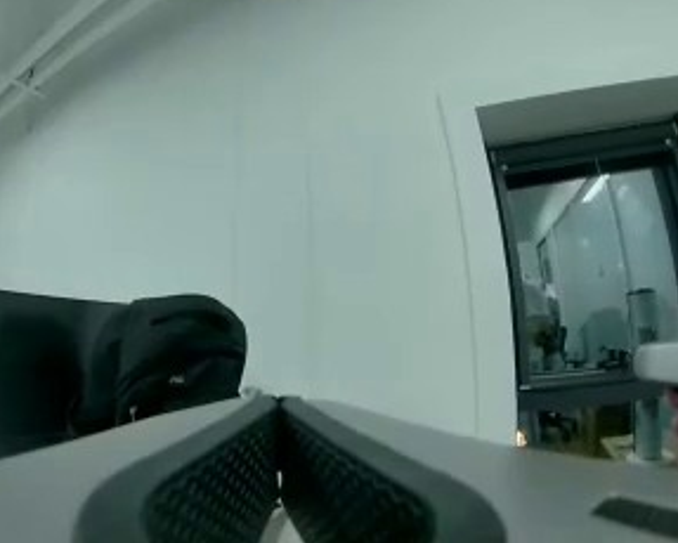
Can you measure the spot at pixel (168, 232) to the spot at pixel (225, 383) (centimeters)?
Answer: 98 cm
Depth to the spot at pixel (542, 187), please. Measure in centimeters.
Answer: 124 cm
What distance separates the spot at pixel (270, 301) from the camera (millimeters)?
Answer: 1185 mm
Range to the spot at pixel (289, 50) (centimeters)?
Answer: 132 cm
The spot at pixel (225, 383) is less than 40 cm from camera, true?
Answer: No
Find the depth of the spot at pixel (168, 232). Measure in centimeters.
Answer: 139 cm
